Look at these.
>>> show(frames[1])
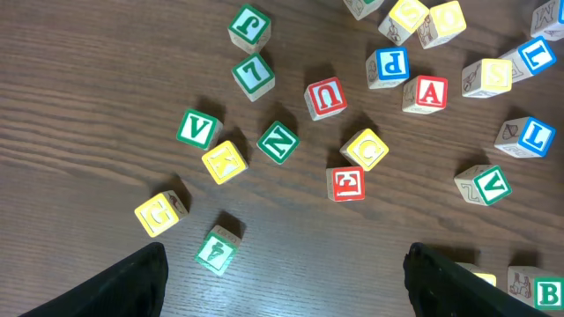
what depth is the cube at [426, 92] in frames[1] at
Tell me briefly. Roughly 26.8 cm from the viewpoint.
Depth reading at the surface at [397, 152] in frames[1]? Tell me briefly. 29.6 cm.
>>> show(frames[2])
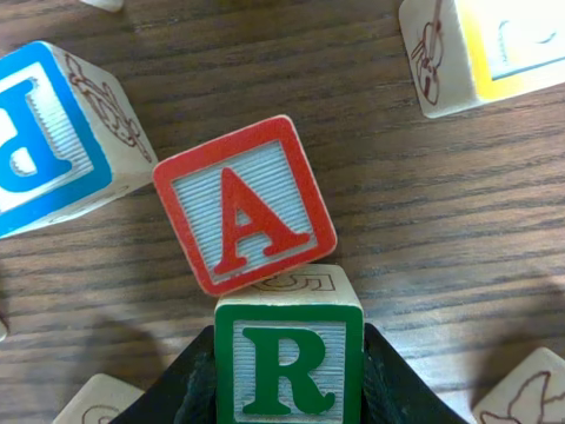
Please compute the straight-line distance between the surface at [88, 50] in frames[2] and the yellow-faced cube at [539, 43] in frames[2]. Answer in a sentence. The distance is about 10.4 cm.
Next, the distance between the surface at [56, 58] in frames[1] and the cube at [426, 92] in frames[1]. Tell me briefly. ~36.5 cm
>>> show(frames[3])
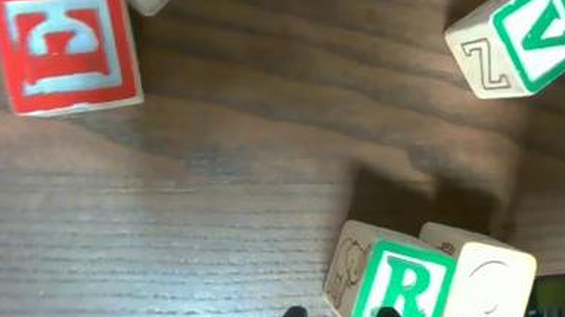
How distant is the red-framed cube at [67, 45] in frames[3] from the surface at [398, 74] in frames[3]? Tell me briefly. Roughly 10.5 cm.
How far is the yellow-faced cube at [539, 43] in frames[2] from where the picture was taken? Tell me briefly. Roughly 7.1 cm.
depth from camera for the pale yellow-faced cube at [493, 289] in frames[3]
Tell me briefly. Roughly 15.1 cm from the viewpoint.
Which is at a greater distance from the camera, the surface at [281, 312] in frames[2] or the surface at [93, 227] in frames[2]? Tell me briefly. Looks like the surface at [93, 227] in frames[2].
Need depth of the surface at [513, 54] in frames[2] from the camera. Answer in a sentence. It's 7.1 cm away.
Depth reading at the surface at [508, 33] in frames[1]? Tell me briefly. Looks like 30.4 cm.
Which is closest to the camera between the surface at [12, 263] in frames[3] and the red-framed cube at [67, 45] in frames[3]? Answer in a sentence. The red-framed cube at [67, 45] in frames[3] is nearer the lens.
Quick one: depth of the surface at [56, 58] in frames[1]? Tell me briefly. Roughly 28.5 cm from the viewpoint.
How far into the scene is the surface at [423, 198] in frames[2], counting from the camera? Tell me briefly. Maybe 10.5 cm.
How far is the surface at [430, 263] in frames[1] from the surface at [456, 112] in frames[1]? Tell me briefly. Best guess: 27.3 cm.
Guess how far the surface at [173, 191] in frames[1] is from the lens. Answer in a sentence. The surface at [173, 191] in frames[1] sits about 27.9 cm away.
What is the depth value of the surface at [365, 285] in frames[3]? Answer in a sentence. The camera is 14.2 cm from the surface at [365, 285] in frames[3].
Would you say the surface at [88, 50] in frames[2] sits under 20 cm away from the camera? yep
